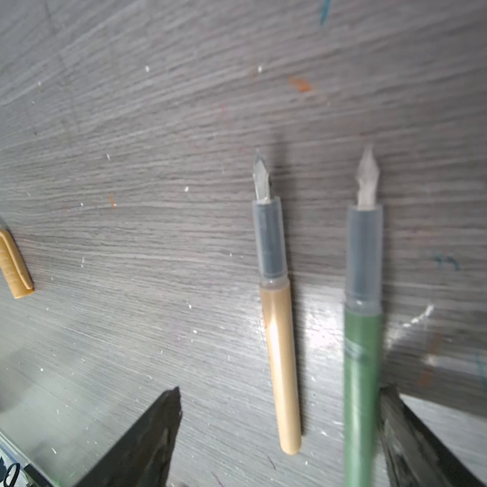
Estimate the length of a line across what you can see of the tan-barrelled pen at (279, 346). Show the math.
True size: about 12.1 cm
Edge pixels: (263, 161), (289, 454)
Apparent size = sqrt((289 - 263)^2 + (454 - 161)^2) = 294 px
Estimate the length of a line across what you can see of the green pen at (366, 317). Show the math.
True size: about 1.2 cm
Edge pixels: (344, 317), (381, 317)
Apparent size = 381 - 344 = 37 px
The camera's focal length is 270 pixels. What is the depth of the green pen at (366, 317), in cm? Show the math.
Depth = focal length * true size / apparent size = 270 * 1.2 / 37 = 8.8 cm
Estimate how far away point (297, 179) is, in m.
0.09
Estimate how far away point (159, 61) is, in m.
0.11
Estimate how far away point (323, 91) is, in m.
0.08
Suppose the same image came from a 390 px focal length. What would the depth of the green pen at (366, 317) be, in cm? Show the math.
Depth = focal length * true size / apparent size = 390 * 1.2 / 37 = 12.6 cm
